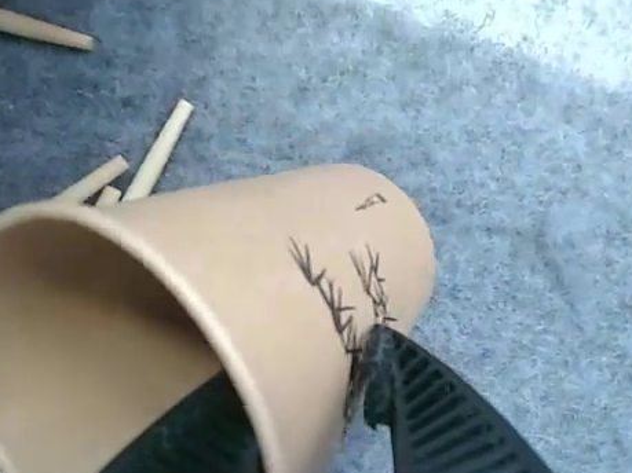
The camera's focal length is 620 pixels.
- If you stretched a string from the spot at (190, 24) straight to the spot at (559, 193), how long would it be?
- about 0.118 m
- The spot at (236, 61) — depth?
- about 0.176 m
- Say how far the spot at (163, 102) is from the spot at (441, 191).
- about 0.084 m
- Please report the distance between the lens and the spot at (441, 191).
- about 0.183 m
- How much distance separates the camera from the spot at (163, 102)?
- about 0.178 m
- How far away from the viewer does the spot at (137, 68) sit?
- about 0.176 m
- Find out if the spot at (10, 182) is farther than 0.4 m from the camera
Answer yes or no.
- no
